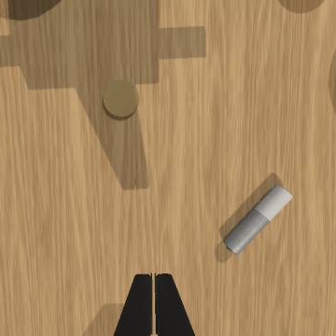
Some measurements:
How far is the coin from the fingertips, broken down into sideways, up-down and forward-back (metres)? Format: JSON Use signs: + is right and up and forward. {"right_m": -0.018, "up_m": 0.081, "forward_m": 0.035}
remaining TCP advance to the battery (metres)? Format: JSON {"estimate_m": 0.032}
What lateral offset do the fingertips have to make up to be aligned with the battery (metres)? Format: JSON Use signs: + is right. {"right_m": 0.056}
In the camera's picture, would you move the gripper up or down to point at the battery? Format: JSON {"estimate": "up"}
